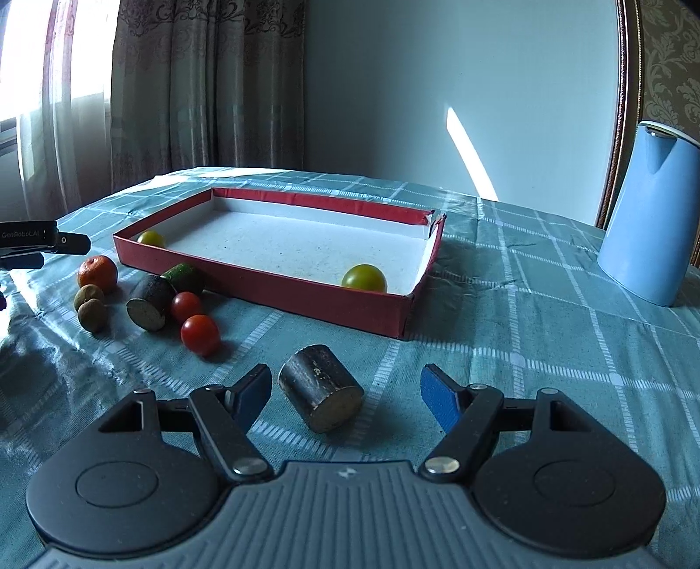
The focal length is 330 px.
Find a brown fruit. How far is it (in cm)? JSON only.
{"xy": [88, 291], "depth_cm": 21.9}
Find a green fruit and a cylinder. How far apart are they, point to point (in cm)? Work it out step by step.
Green fruit: pixel (365, 277), depth ≈ 24.1 cm
Cylinder: pixel (317, 384), depth ≈ 15.1 cm
Difference across the image ≈ 6.1 cm
Depth difference = 24.1 − 15.1 = 9.0 cm
Distance = √(difference across the image² + depth difference²) = √(6.1² + 9.0²) = 10.9 cm
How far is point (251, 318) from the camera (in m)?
0.241
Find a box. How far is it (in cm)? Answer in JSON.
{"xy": [278, 250], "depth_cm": 33.9}
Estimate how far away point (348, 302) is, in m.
0.223
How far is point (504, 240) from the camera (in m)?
0.403
